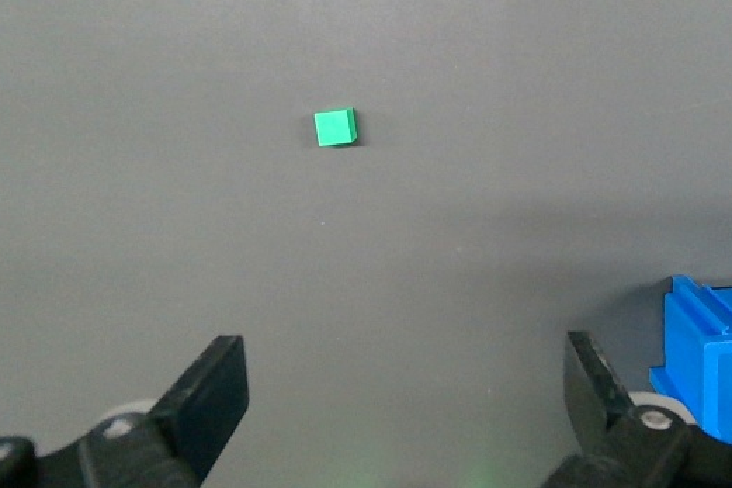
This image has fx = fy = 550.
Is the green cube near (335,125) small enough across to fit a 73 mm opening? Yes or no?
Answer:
Yes
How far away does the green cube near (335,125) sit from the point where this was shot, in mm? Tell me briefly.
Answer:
About 575 mm.
